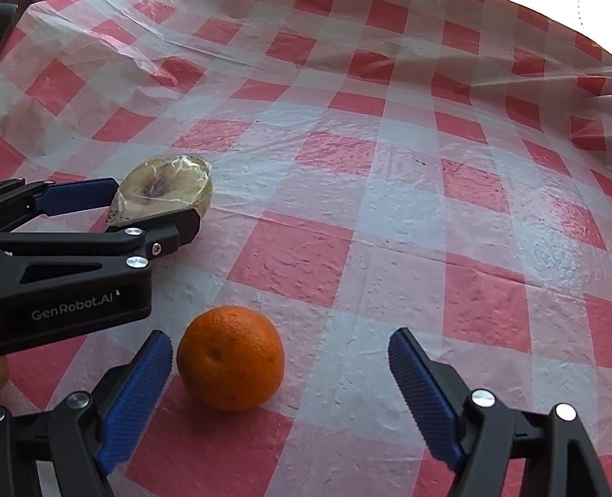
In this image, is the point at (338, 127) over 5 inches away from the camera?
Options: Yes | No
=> Yes
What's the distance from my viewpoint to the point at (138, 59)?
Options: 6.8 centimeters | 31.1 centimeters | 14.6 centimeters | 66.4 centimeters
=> 31.1 centimeters
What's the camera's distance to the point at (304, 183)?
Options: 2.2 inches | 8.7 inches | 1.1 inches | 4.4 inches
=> 8.7 inches
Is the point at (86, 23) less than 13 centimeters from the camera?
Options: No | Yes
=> No
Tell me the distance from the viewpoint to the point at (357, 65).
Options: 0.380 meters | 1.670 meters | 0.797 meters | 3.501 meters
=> 0.380 meters
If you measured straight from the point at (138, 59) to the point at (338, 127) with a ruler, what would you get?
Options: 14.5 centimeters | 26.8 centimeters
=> 26.8 centimeters
